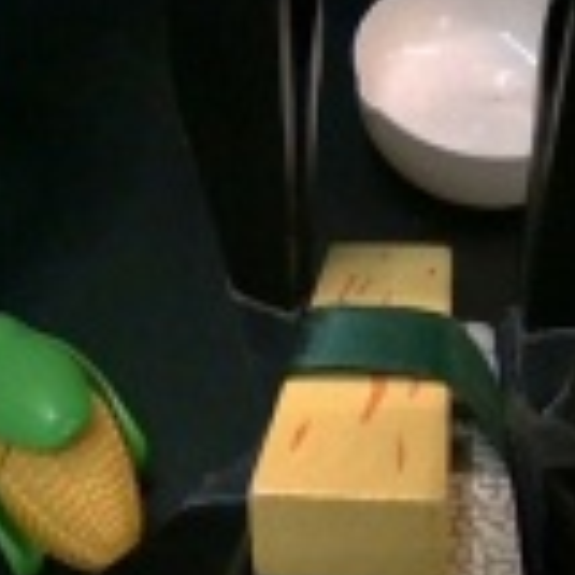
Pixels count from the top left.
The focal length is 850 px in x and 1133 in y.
1. What's the range from the camera to pixel (206, 378) in millimetres? No need to be exact. Answer in a sentence.
The distance from the camera to pixel (206, 378) is 308 mm.
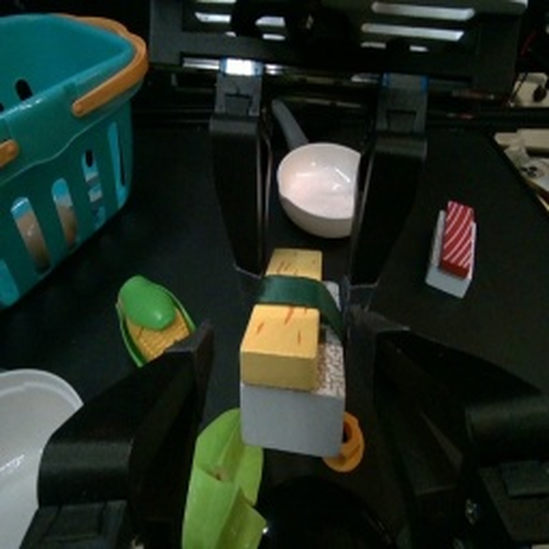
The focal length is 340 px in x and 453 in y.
2. What's the range from the camera to pixel (61, 357) in millimetres? No need to be exact. Answer in a sentence.
The distance from the camera to pixel (61, 357) is 270 mm.
